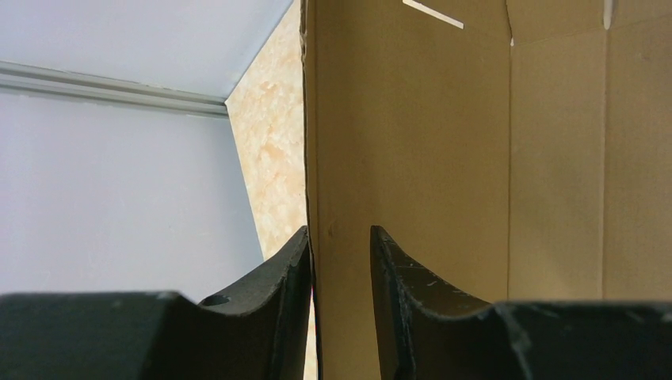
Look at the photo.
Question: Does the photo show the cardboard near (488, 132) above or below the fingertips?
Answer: In the photo, the cardboard near (488, 132) is above the fingertips.

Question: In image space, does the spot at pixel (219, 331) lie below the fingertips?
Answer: Yes.

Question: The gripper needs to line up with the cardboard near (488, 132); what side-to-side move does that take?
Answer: 10.7cm to the right to line up with the cardboard near (488, 132).

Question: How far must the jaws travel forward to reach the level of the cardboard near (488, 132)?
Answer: 11.1cm from the fingertips.

